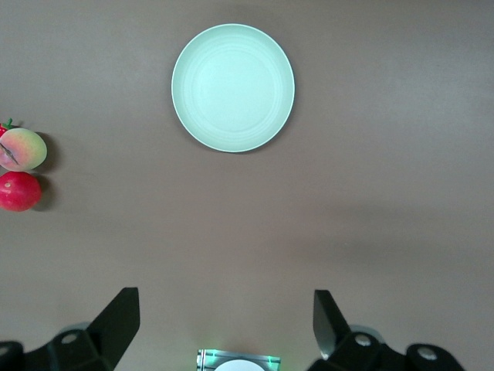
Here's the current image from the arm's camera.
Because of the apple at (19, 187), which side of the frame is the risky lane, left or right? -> left
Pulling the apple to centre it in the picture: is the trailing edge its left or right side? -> left
